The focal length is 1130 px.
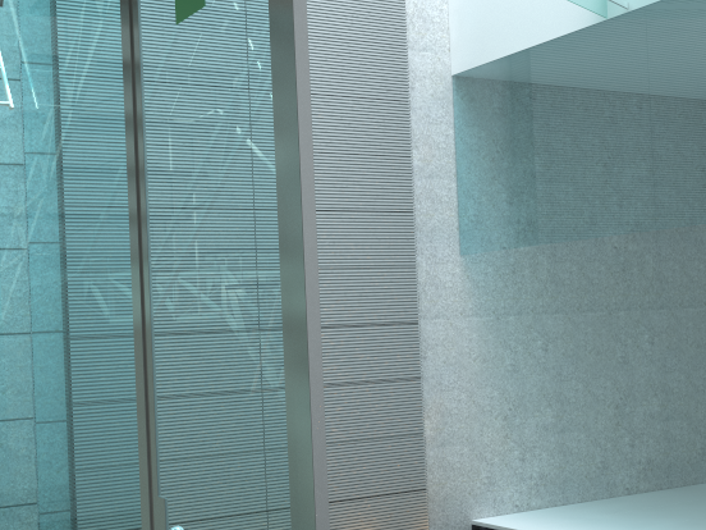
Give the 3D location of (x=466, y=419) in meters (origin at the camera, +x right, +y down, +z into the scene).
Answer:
(0.67, 0.92, 6.70)

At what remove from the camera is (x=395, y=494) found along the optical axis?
6.18 m

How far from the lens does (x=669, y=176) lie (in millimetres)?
5340

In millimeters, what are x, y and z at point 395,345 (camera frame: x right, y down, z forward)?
(237, 443, 6261)

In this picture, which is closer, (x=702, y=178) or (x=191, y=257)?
(x=191, y=257)

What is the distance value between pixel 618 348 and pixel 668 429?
70 cm

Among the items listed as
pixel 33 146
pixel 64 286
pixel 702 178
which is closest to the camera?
pixel 64 286

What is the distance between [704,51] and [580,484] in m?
3.06

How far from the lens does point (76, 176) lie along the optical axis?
3106mm

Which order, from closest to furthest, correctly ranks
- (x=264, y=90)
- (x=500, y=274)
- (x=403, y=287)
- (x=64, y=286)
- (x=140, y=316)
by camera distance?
(x=264, y=90)
(x=140, y=316)
(x=64, y=286)
(x=403, y=287)
(x=500, y=274)

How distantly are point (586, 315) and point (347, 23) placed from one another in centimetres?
245

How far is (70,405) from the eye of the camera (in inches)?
125

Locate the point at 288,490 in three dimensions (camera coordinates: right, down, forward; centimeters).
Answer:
(-12, 41, 206)

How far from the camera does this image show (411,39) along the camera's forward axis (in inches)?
263

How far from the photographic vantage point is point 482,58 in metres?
6.55

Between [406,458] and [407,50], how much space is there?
2.36 m

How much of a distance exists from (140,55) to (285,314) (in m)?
0.92

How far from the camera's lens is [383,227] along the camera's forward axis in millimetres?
6256

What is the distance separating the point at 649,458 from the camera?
7442mm

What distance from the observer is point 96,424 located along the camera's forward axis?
299 cm

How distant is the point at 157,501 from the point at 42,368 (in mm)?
974

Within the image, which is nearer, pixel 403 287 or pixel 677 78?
pixel 677 78

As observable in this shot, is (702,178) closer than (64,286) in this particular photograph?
No
